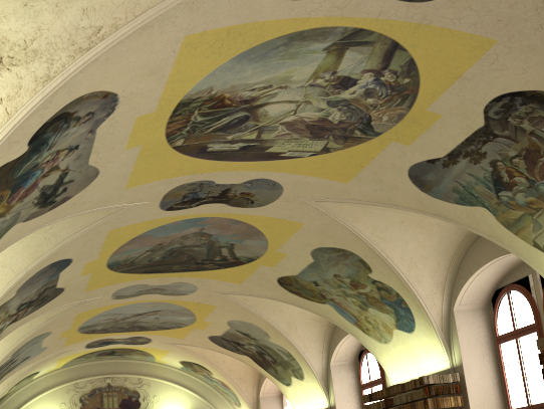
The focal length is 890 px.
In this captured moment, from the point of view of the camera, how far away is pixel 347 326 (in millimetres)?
23557

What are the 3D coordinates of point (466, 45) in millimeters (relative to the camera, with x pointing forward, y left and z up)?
(12415, -2578, 2097)

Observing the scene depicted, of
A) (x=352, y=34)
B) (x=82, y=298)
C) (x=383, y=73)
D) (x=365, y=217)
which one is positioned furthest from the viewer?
(x=82, y=298)

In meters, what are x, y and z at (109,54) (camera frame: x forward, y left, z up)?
(10.30, 1.86, 1.71)

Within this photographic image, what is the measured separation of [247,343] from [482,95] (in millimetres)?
17276

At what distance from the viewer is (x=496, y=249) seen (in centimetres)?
1869

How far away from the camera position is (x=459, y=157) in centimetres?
1520

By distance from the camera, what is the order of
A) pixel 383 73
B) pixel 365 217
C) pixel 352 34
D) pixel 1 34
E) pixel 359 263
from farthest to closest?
pixel 359 263, pixel 365 217, pixel 383 73, pixel 352 34, pixel 1 34

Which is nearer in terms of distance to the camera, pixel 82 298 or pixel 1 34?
pixel 1 34

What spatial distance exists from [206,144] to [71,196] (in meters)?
2.38

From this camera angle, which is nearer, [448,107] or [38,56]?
[38,56]

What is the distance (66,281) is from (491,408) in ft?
33.0

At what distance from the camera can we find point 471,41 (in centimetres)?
1231

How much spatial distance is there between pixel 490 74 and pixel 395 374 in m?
11.6

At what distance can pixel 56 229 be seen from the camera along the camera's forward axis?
54.6ft

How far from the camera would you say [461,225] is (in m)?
17.0

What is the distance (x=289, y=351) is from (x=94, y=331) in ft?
21.5

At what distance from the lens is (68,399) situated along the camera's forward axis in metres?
34.3

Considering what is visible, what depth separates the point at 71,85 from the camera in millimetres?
10387

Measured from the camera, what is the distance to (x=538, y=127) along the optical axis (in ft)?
45.2

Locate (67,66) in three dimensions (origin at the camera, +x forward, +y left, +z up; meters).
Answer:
(9.98, 2.28, 1.53)

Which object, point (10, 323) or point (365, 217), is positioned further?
point (10, 323)

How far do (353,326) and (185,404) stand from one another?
14.4 meters
